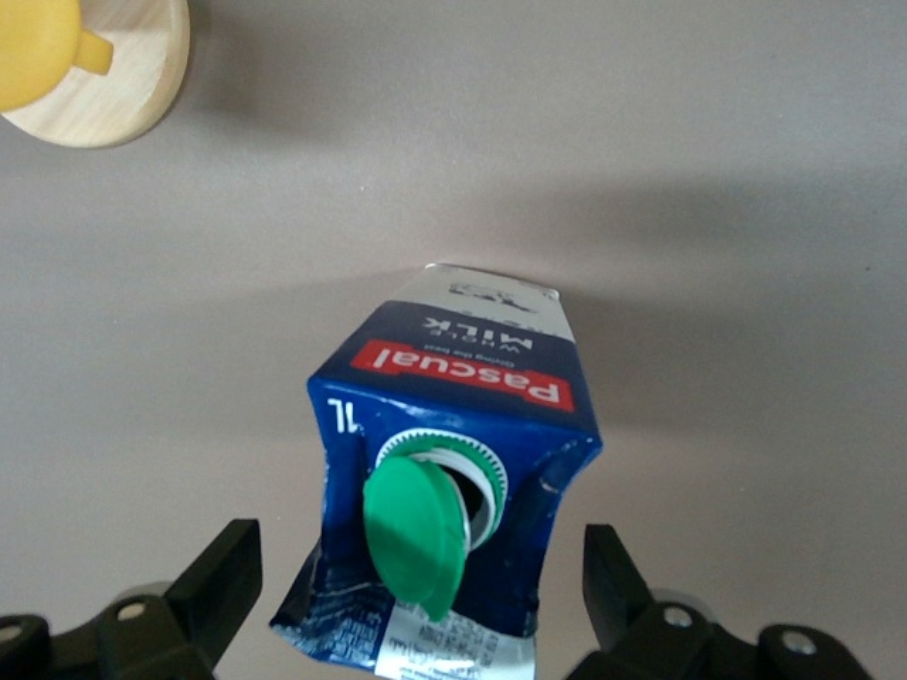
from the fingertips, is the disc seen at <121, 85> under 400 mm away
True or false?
True
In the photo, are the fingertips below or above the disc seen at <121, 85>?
Below
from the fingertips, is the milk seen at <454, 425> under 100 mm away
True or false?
True
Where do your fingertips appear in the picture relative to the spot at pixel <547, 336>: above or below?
Below
